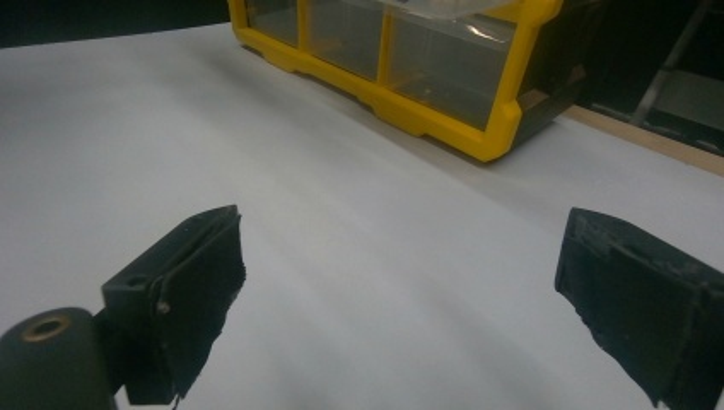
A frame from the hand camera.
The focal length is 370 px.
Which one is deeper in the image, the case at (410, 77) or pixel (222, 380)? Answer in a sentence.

Of the two, pixel (222, 380) and the case at (410, 77), the farther is the case at (410, 77).

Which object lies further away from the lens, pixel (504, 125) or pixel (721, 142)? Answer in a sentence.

Of the pair pixel (504, 125) and pixel (721, 142), the one farther out is pixel (721, 142).

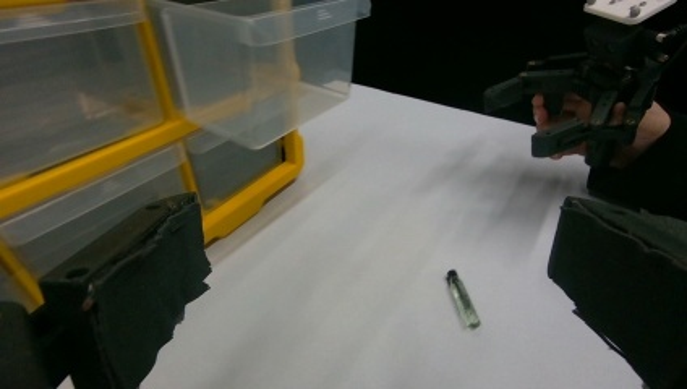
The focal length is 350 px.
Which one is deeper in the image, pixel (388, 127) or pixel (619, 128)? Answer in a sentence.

Of the two, pixel (619, 128) and pixel (388, 127), the farther is pixel (388, 127).

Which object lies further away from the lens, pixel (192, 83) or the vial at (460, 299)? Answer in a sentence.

Of the pair pixel (192, 83) and the vial at (460, 299), the one farther out is the vial at (460, 299).

